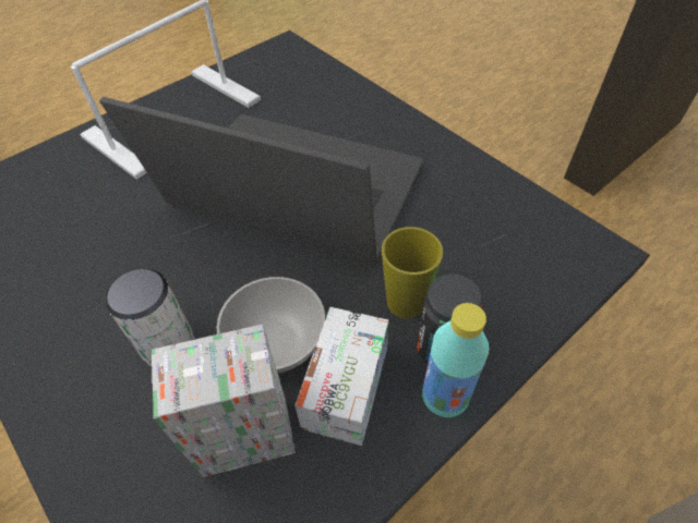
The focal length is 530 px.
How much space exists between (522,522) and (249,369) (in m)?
0.906

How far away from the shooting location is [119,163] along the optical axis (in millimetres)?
853

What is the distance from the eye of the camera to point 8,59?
2227 millimetres

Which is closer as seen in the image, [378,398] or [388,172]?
[378,398]

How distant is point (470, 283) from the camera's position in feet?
1.841

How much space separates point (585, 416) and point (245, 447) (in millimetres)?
979

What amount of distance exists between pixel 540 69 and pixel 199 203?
5.882ft

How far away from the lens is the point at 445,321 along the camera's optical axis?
54.7 centimetres

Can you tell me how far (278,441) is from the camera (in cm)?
53.5

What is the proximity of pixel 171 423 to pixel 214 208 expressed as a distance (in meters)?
0.379

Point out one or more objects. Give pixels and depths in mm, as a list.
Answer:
- bowl [279, 315]: 675 mm
- cup [409, 257]: 658 mm
- box [221, 400]: 435 mm
- bottle [456, 361]: 496 mm

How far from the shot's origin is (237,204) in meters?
0.714

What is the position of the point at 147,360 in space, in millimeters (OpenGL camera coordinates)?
(-237, -116, -621)

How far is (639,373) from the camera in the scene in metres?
1.294

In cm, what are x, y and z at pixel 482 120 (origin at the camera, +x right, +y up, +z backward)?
(48.4, 51.2, -190.7)

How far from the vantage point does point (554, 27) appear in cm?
228.4

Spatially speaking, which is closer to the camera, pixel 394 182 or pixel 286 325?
pixel 286 325

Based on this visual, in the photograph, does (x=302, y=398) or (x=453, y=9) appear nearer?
(x=302, y=398)
